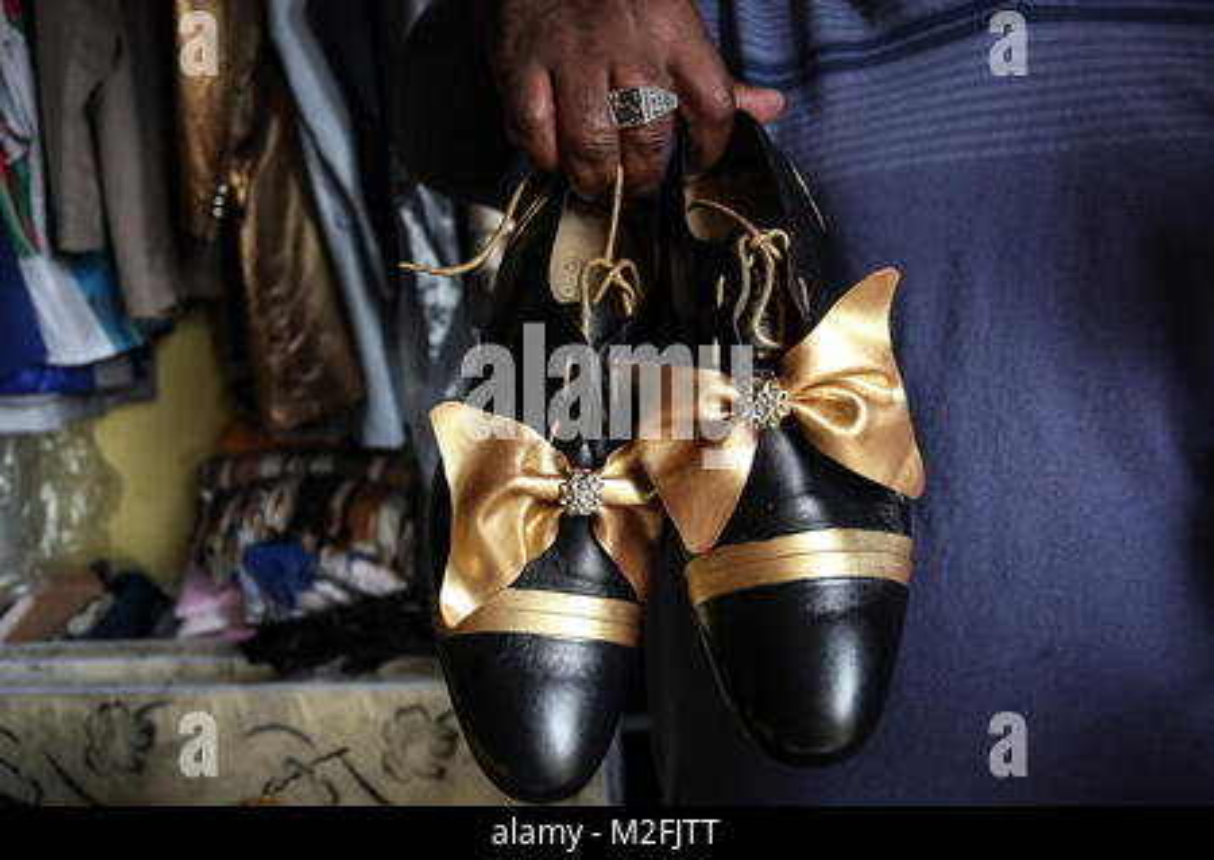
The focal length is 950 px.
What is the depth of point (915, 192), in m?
0.506
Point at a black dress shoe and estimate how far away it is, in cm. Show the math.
Location: (797, 459)
Edges: (743, 114), (824, 761)
Size in pixels = √((824 - 743)² + (761 - 114)²) = 652 px
Actual size ≈ 27.6 cm
Depth = focal length × actual size / size in pixels = 950 × 27.6 / 652 = 40.2 cm
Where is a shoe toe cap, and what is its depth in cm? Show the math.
Location: (807, 661)
Edges: (724, 691), (899, 629)
Size in pixels = √((899 - 724)² + (691 - 629)²) = 186 px
Actual size ≈ 7.5 cm
Depth = focal length × actual size / size in pixels = 950 × 7.5 / 186 = 38.3 cm
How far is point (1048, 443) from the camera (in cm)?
49.0
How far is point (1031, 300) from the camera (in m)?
0.492
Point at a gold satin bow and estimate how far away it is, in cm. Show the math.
Location: (818, 400)
Edges: (654, 483), (897, 365)
Size in pixels = √((897 - 654)² + (483 - 365)²) = 270 px
Actual size ≈ 11.4 cm
Depth = focal length × actual size / size in pixels = 950 × 11.4 / 270 = 40.1 cm
